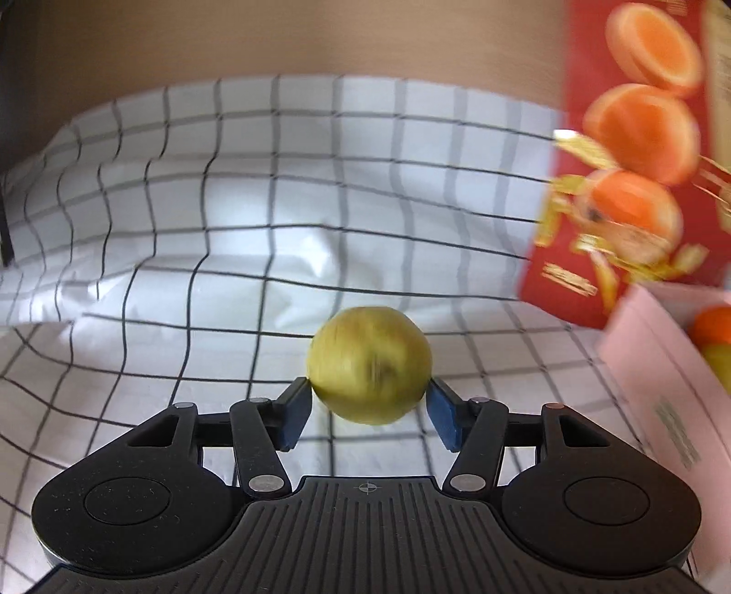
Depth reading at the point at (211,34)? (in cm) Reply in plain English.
About 18.2 centimetres.
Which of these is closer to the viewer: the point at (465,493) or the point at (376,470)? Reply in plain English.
The point at (465,493), it seems.
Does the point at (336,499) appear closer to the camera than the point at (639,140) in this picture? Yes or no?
Yes.
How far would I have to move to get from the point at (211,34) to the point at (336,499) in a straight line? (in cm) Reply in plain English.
About 29.4 centimetres, straight-line.
